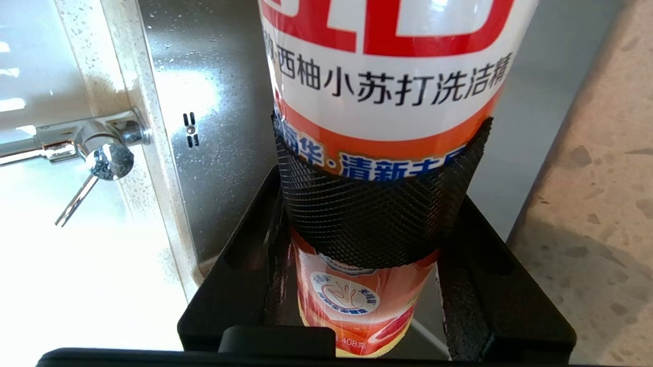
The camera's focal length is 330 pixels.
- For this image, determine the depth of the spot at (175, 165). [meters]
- I'd say 0.451 m.
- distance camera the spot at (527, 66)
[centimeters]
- It's 27.3 cm away.
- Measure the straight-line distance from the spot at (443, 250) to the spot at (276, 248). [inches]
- ~2.1 in
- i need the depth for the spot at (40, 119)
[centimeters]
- Looks like 40.6 cm.
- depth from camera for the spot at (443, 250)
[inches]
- Approximately 4.1 in.
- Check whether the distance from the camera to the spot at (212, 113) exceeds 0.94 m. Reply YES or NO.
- NO
